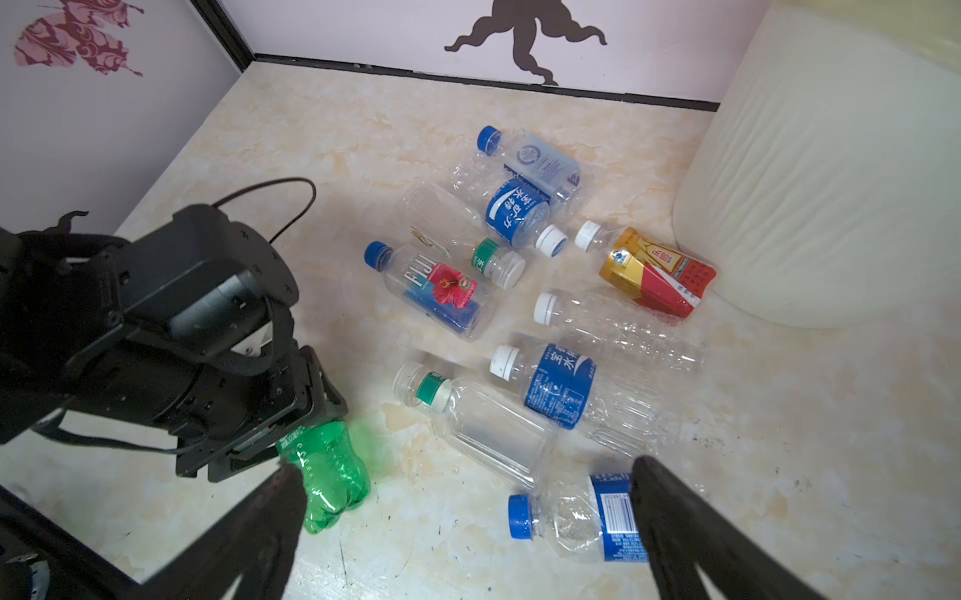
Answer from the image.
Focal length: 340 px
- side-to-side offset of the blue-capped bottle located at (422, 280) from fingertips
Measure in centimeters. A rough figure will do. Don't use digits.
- Left by four centimetres
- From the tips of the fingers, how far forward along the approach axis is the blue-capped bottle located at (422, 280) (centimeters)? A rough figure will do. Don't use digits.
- Twenty-six centimetres
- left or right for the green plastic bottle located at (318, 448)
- Left
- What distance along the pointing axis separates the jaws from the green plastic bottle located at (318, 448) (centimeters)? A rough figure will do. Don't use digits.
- Fourteen centimetres
